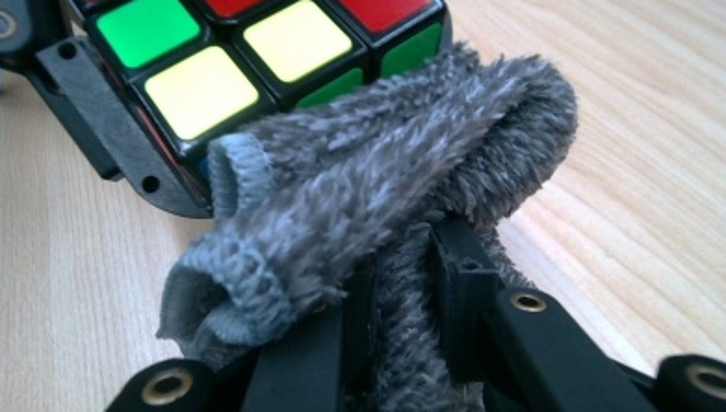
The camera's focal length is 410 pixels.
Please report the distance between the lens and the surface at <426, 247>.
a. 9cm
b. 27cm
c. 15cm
a. 9cm
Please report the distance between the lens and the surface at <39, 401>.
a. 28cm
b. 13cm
b. 13cm
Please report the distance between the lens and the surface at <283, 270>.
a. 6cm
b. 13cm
a. 6cm
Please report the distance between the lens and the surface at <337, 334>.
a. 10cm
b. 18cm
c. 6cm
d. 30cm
c. 6cm
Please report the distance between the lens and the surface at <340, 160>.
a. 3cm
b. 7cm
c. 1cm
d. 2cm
b. 7cm
